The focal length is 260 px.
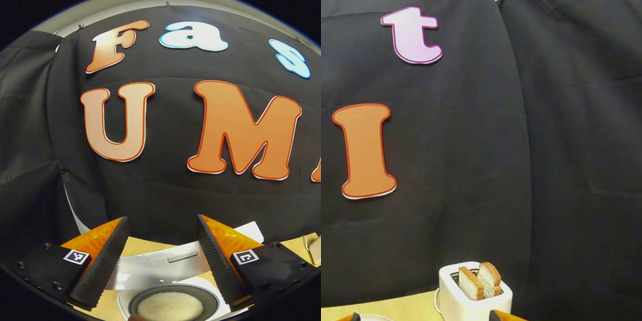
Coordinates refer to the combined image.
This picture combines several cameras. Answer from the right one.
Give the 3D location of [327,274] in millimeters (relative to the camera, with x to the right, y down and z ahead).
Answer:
(-459, 390, 609)

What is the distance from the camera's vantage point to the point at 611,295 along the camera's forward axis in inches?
24.24

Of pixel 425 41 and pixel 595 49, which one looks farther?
pixel 425 41

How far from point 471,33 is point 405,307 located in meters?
1.057

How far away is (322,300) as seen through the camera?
1.935 feet

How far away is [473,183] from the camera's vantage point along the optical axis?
32.57 inches

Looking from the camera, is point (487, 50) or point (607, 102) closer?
point (607, 102)

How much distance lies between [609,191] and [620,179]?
0.180 ft

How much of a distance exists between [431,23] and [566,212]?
84.9 centimetres

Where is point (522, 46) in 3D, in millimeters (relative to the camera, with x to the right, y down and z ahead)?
(189, -517, 928)

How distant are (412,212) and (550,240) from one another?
0.481 meters

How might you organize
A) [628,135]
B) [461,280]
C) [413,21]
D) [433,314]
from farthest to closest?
[413,21], [628,135], [433,314], [461,280]

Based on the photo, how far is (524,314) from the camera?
0.869 m

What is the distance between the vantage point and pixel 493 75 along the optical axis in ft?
2.871

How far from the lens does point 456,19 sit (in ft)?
2.723

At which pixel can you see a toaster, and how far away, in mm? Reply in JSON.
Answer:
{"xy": [469, 307], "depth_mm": 416}

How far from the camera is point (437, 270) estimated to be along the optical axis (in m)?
0.775

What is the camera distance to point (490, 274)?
0.480m
